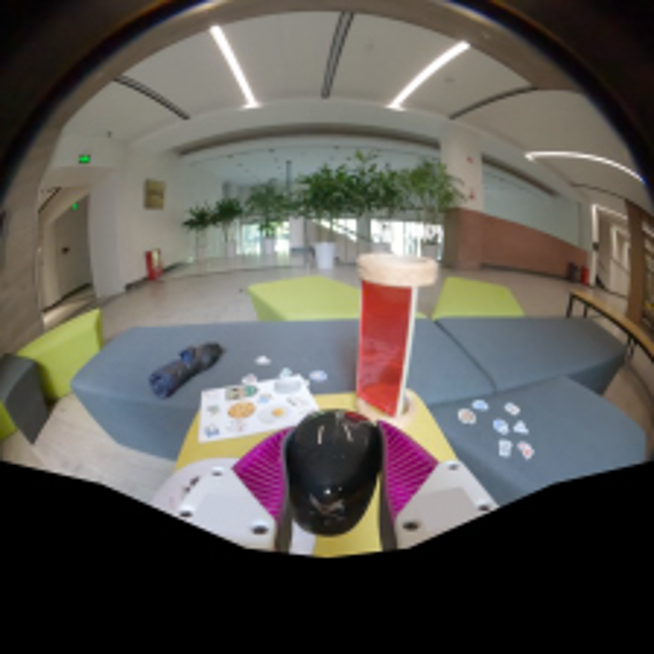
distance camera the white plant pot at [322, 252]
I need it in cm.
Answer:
374.5 centimeters
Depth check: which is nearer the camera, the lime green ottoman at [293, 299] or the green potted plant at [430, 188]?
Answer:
the lime green ottoman
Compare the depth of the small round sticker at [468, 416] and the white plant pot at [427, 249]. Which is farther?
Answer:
the white plant pot
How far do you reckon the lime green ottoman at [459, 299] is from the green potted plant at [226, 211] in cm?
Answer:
572.0 centimeters
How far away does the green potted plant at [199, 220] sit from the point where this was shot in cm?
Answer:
523.2 centimeters
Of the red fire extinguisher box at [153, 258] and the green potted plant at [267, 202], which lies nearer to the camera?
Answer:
the red fire extinguisher box
